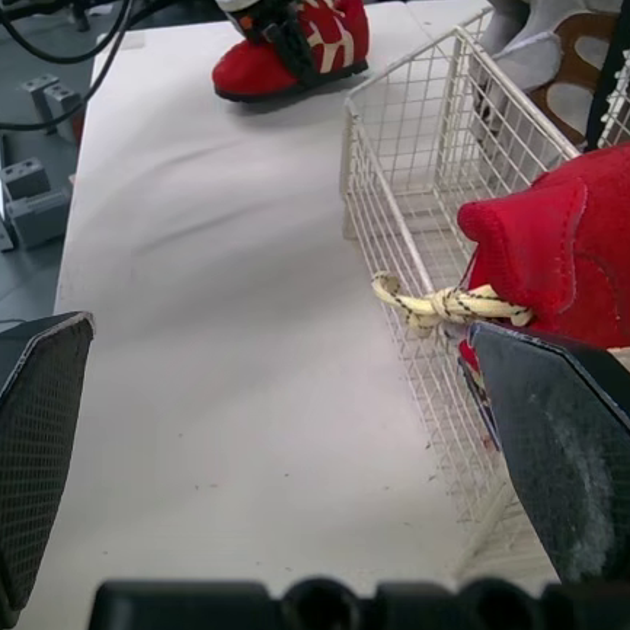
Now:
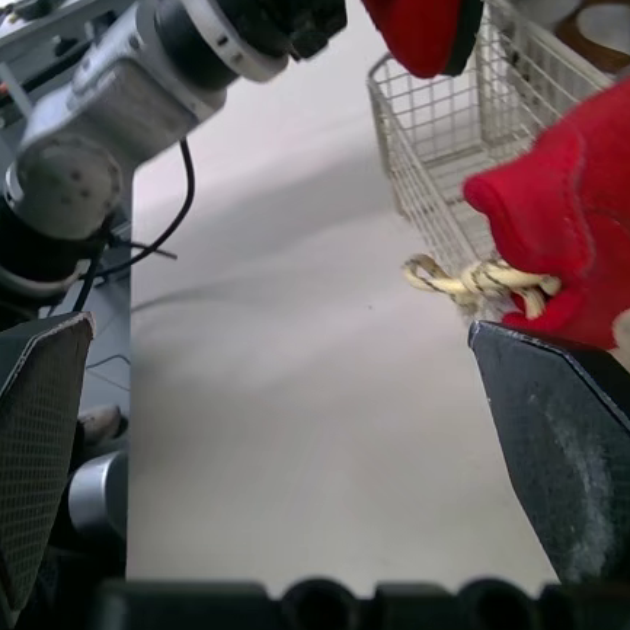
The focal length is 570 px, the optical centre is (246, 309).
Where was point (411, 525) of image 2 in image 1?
[320, 536]
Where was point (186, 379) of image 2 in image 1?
[110, 358]
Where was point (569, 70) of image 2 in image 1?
[539, 133]
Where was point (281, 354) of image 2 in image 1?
[212, 349]
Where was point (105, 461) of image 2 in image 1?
out of view
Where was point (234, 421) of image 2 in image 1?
[155, 408]
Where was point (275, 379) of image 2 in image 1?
[203, 373]
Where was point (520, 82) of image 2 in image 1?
[487, 135]
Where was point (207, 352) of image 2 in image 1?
[135, 335]
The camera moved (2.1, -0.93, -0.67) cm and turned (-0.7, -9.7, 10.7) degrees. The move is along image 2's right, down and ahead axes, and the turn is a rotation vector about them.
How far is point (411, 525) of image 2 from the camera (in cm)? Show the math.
In image 1: (320, 536)
Lens distortion: small
Without the rotation = (320, 536) rotated by (0.7, 9.7, -10.7) degrees = (463, 510)
Parallax in x = 463 - 411 = 52 px
Pixels from centre = 463 - 246 = 217 px
Depth = (focal length × move right - pixels from centre × move ahead) / parallax = (570 × 2.1 - 217 × (-0.67)) / 52 = (1197 - (-145.39)) / 52 = 1342.39 / 52 = 25.8 cm
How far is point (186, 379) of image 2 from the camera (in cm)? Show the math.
In image 1: (110, 358)
Lens distortion: small
Without the rotation = (110, 358) rotated by (0.7, 9.7, -10.7) degrees = (219, 365)
Parallax in x = 219 - 186 = 33 px
Pixels from centre = 219 - 246 = -27 px
Depth = (focal length × move right - pixels from centre × move ahead) / parallax = (570 × 2.1 - (-27) × (-0.67)) / 33 = (1197 - 18.09) / 33 = 1178.91 / 33 = 35.7 cm
